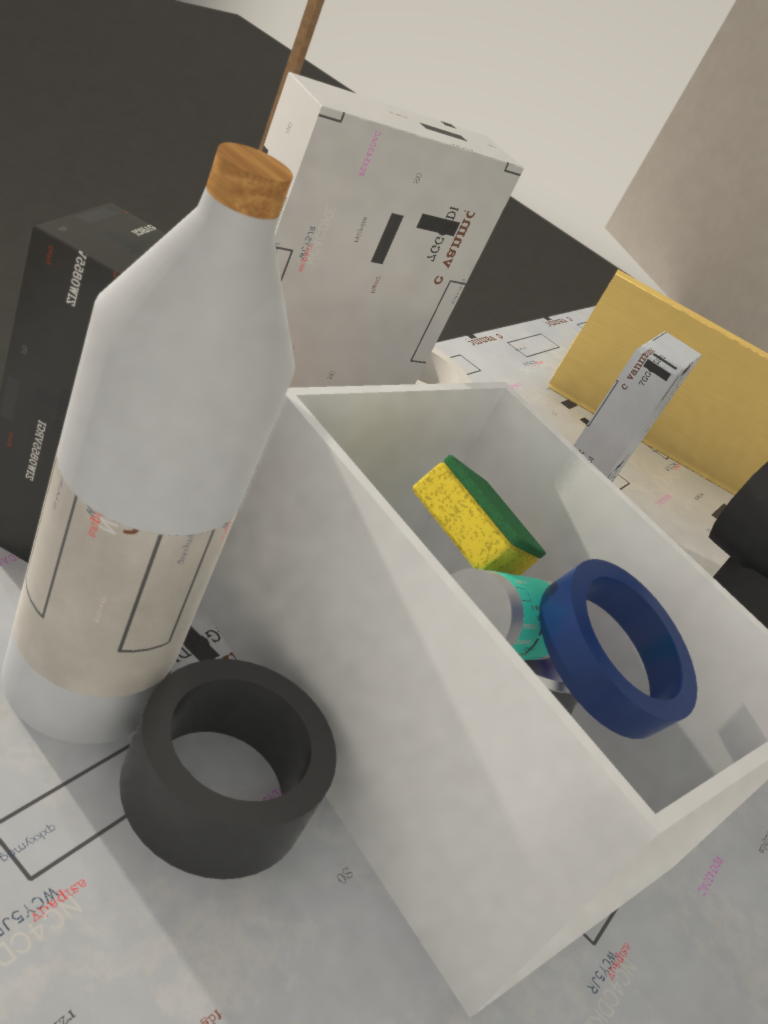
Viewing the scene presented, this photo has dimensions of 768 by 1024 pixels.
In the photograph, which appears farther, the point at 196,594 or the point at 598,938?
the point at 598,938

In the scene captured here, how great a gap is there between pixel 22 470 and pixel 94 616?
14.6cm

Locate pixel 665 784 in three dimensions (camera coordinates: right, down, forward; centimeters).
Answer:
(18.0, 17.5, 58.2)

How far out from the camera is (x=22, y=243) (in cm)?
258.0

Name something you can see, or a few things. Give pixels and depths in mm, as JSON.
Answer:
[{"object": "laptop", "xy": [706, 404], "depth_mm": 1014}]

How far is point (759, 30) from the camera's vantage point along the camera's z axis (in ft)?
15.543

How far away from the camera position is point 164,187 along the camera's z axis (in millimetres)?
3311

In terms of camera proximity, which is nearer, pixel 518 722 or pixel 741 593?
pixel 518 722

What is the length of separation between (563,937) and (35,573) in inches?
12.43

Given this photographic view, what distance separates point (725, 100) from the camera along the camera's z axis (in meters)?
4.881

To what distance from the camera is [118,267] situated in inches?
17.95

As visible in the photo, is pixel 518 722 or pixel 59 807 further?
pixel 59 807

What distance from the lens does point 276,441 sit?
1.706 ft

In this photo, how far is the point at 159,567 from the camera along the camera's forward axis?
416 mm

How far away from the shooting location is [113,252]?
18.34 inches

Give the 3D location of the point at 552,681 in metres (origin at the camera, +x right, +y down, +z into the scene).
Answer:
(0.100, 0.101, 0.540)

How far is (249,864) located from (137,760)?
0.077 m

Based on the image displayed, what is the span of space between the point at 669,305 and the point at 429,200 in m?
0.370
